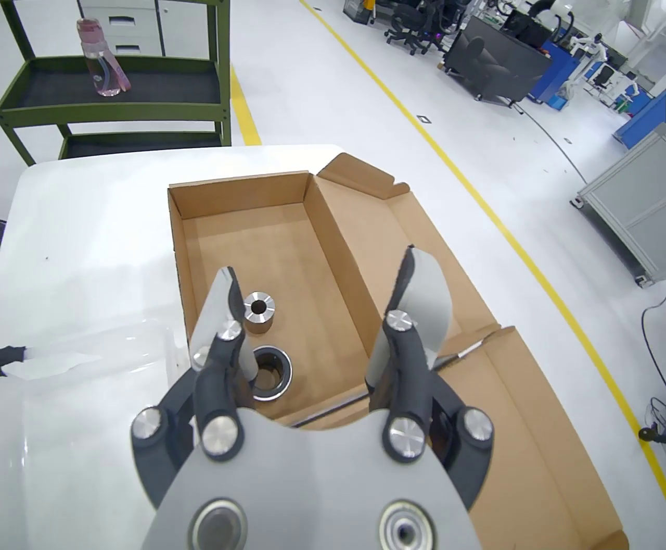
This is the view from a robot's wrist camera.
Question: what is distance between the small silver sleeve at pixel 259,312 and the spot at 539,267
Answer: Roughly 173.1 centimeters.

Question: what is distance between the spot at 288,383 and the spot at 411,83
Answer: Roughly 289.7 centimeters.

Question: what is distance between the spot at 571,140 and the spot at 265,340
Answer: Roughly 398.7 centimeters.

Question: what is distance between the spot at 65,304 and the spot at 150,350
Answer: Roughly 12.9 centimeters.

